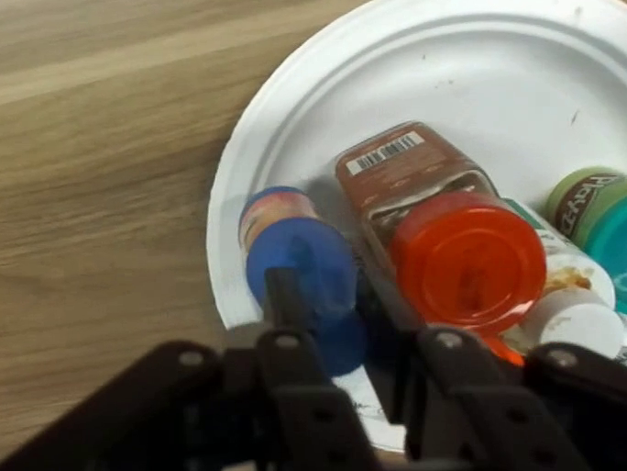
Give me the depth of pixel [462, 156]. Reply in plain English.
The depth of pixel [462, 156] is 240 millimeters.
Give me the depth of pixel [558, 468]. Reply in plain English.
The depth of pixel [558, 468] is 94 millimeters.
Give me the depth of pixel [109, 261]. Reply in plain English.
The depth of pixel [109, 261] is 308 millimeters.
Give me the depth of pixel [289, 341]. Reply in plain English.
The depth of pixel [289, 341] is 128 millimeters.
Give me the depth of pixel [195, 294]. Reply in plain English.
The depth of pixel [195, 294] is 319 millimeters.
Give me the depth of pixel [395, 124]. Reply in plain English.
The depth of pixel [395, 124] is 298 millimeters.
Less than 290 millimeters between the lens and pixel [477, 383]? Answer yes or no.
yes
